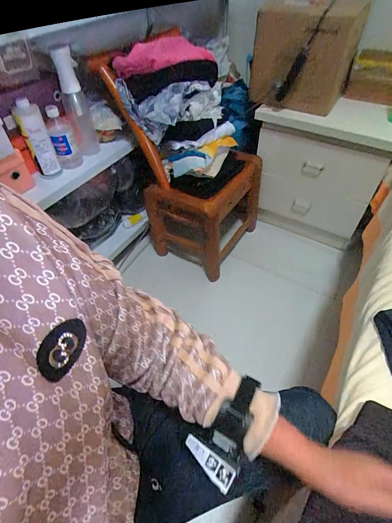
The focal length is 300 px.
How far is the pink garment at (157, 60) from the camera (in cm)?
83.2
